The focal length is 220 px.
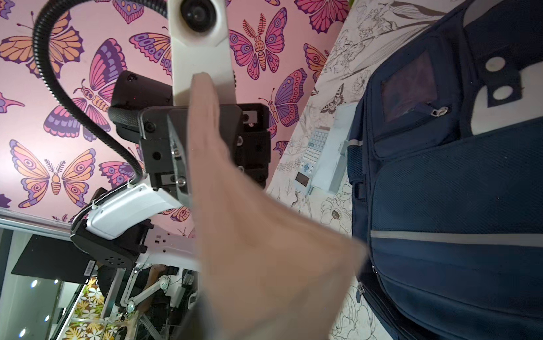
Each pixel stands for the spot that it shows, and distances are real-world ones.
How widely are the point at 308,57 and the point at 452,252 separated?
2.193ft

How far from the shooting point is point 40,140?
590 millimetres

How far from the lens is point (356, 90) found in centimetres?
54.7

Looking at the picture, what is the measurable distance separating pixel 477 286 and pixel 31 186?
1008 millimetres

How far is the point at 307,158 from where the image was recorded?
622mm

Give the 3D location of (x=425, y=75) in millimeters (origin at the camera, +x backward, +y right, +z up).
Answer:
(-347, 223, 130)

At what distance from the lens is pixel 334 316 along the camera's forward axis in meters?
0.07

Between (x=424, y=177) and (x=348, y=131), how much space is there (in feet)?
0.68

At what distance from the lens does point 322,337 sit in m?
0.07

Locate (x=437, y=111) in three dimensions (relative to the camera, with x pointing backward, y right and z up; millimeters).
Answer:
(-317, 217, 73)

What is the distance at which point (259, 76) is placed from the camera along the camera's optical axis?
2.364 ft

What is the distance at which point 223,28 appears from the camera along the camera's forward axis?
0.14m

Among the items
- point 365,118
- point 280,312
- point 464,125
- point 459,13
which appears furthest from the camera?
point 365,118

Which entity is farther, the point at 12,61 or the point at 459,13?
the point at 12,61

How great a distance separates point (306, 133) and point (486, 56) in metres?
0.43

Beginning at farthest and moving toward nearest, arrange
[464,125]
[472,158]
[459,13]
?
1. [459,13]
2. [464,125]
3. [472,158]

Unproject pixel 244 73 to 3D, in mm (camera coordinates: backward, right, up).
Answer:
(-702, -90, 289)

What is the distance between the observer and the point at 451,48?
31.9cm

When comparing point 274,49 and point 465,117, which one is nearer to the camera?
point 465,117

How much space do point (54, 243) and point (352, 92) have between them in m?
1.07

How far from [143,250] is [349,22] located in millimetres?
759

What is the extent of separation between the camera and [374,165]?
1.248 ft

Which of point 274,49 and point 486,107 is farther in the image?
point 274,49
